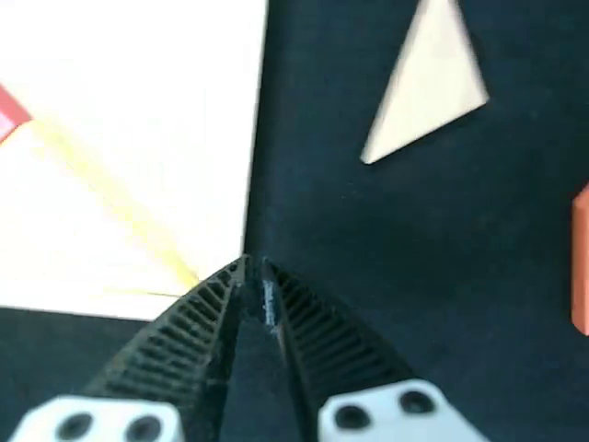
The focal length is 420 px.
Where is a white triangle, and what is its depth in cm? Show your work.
Location: (436, 87)
Edges: (392, 74), (478, 107)
Size in the image = sqrt((478 - 392)^2 + (107 - 74)^2) = 92 px
Actual size: about 2.5 cm
Distance from the camera = focal length * actual size / size in the image = 420 * 2.5 / 92 = 11.4 cm
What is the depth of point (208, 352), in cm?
9.0
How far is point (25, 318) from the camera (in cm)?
15.2
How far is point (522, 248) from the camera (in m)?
0.139
